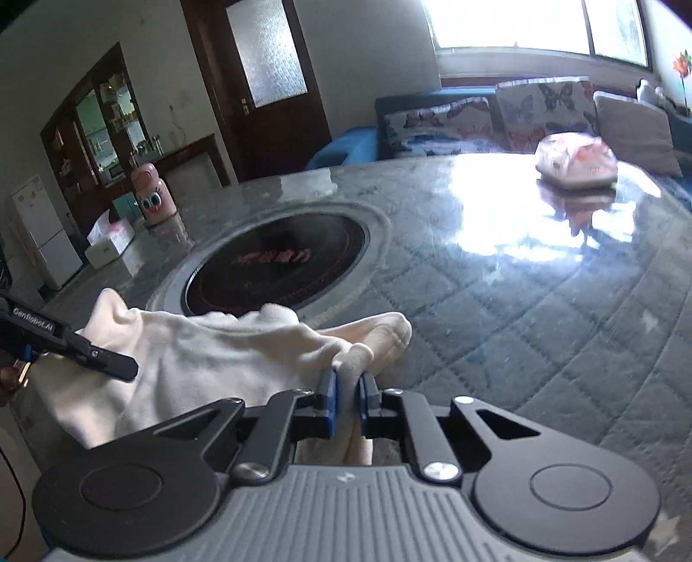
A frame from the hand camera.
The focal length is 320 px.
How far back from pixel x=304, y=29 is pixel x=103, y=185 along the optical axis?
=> About 1.58 m.
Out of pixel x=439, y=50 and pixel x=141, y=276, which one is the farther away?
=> Looks like pixel x=439, y=50.
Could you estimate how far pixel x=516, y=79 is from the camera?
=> Maybe 1.58 m.
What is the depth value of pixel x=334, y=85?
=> 1.73 m or so.
